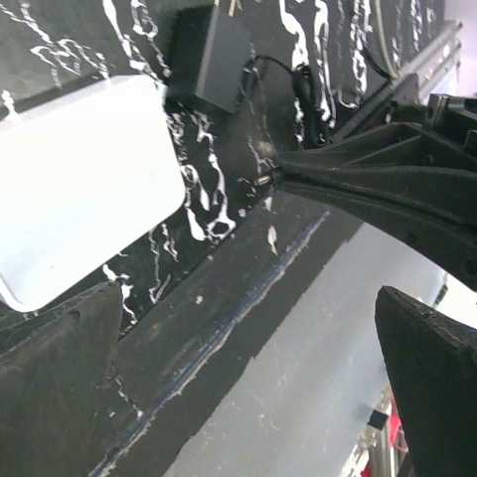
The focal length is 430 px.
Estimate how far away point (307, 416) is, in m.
0.494
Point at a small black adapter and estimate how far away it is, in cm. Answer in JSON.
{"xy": [210, 57], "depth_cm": 22.4}
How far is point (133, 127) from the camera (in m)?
0.198
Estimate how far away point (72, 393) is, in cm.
10.9
